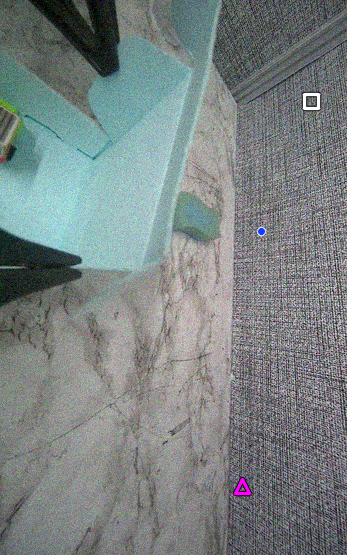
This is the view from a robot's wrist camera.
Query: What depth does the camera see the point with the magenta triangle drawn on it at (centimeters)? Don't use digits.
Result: thirty-nine centimetres
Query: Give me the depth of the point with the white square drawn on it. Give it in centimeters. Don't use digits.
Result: fifty centimetres
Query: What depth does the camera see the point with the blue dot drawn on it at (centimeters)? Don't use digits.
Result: fifty centimetres
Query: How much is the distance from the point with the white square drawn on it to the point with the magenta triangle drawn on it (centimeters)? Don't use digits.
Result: ninety centimetres
